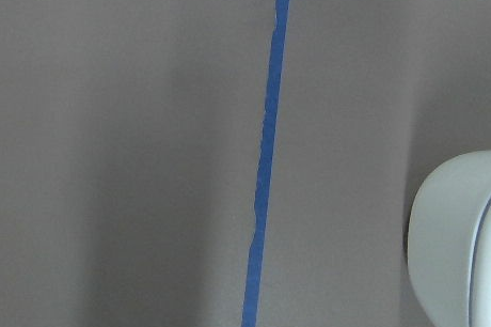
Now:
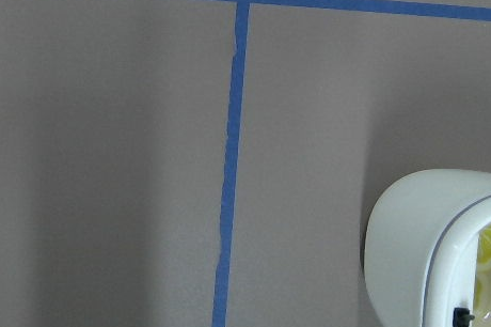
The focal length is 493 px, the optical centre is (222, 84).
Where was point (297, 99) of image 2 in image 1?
[338, 76]
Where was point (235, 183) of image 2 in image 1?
[271, 160]
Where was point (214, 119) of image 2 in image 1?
[251, 93]
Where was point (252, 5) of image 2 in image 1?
out of view
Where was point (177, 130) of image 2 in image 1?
[214, 104]
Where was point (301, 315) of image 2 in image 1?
[338, 303]
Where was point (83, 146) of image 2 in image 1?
[121, 117]
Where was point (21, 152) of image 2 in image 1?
[61, 120]
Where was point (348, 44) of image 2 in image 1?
[393, 21]
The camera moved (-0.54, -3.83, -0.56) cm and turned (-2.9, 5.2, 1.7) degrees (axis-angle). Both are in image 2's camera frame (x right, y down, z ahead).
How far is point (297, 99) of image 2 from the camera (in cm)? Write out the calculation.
Match in image 1: (338, 76)
Lens distortion: small
Corrected for the turn = (338, 76) rotated by (2.9, -5.2, -1.7) degrees = (291, 49)
Shift in y = 49 - 99 = -50 px
Pixels from centre = 49 - 84 = -35 px
Depth = (focal length * move down - pixels from centre * move ahead) / shift = (493 * (-3.83) - (-35) * (-0.56)) / (-50) = (-1888.19 - 19.6) / (-50) = -1907.79 / (-50) = 38.2 cm
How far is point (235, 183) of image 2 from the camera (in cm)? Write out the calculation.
Match in image 1: (271, 160)
Lens distortion: small
Corrected for the turn = (271, 160) rotated by (2.9, -5.2, -1.7) degrees = (228, 133)
Shift in y = 133 - 183 = -50 px
Pixels from centre = 133 - 84 = 49 px
Depth = (focal length * move down - pixels from centre * move ahead) / shift = (493 * (-3.83) - 49 * (-0.56)) / (-50) = (-1888.19 - (-27.44)) / (-50) = -1860.75 / (-50) = 37.2 cm
